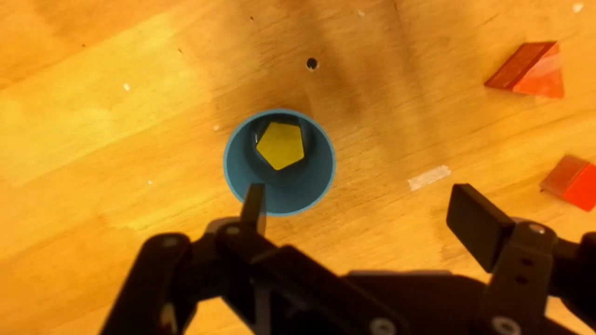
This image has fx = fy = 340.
Give a pixel on a yellow block, and its distance along the optical axis in inches.
Answer: (280, 145), 12 inches
How much distance separates the camera from point (355, 310) (inches)? Just the number.
Answer: 3
i need the depth for point (178, 246)
Measure in inches. Just the number.
Answer: 4
